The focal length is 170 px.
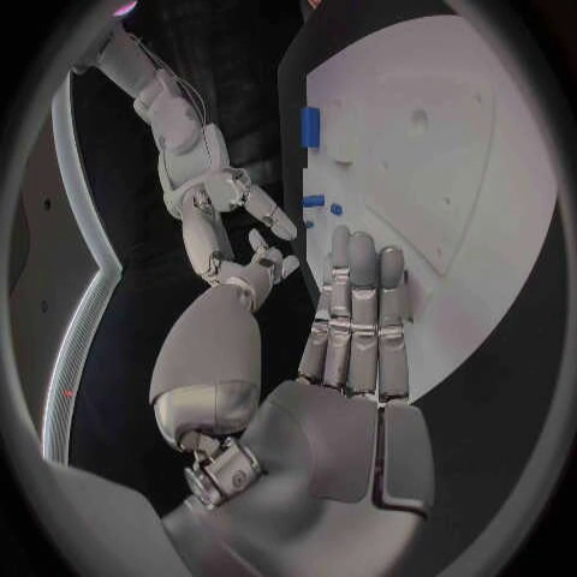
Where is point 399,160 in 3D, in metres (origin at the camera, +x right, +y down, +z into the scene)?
(0.094, -0.088, 0.105)

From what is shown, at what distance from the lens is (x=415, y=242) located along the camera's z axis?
110 millimetres

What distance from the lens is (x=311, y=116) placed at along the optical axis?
0.696 feet

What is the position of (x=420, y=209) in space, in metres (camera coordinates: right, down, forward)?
(0.102, -0.050, 0.098)

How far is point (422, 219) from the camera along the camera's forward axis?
9.8cm

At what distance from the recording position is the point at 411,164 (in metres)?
0.094

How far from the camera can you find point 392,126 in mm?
100

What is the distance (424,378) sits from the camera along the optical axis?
0.386 feet

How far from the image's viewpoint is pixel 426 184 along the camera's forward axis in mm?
87

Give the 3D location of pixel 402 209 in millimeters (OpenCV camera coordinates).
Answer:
(99, -56, 118)

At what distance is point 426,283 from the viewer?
0.110 meters

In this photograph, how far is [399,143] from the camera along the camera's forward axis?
0.099 meters
